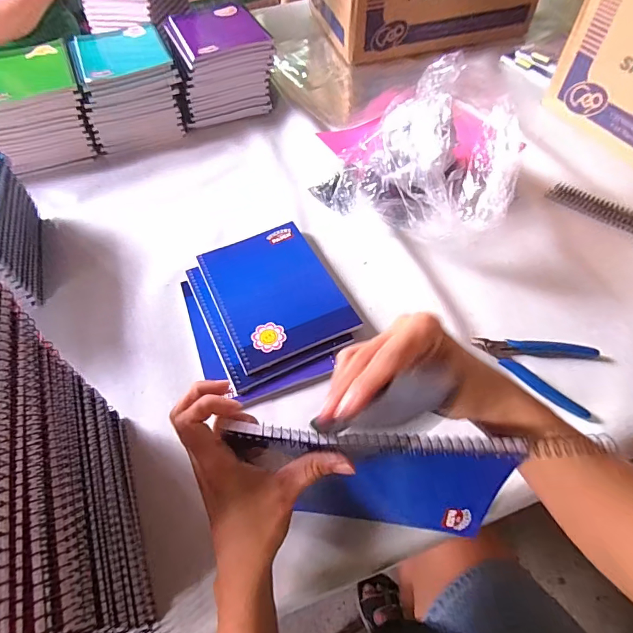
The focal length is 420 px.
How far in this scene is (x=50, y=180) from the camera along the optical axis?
2.223 ft

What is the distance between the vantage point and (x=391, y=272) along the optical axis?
544 mm

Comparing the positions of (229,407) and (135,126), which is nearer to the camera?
(229,407)

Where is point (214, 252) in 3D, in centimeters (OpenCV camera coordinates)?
(-14.0, -8.8, 55.3)

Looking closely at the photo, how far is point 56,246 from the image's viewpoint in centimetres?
58.5

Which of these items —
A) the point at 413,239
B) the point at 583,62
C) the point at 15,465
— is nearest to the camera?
the point at 15,465

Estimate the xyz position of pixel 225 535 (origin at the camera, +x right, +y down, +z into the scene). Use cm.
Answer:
(-6.1, 14.5, 27.6)

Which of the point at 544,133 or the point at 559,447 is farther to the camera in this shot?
the point at 544,133

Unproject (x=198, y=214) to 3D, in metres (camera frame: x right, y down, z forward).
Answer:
(-0.185, -0.159, 0.629)

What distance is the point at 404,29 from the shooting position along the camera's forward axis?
82.7 cm

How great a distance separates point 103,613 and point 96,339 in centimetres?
32.5

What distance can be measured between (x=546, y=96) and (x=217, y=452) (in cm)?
81.8

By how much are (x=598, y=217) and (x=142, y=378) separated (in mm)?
629

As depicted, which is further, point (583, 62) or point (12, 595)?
point (583, 62)

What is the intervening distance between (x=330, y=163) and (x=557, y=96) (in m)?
0.404

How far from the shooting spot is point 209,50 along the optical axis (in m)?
0.687

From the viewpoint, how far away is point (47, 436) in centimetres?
25.7

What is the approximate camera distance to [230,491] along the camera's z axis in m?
0.272

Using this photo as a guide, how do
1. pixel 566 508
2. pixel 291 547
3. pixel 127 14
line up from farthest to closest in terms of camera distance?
pixel 127 14 → pixel 291 547 → pixel 566 508

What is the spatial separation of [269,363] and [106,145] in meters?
0.534

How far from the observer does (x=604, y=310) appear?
0.501 metres

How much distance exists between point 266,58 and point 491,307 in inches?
22.35

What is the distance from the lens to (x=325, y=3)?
901 millimetres
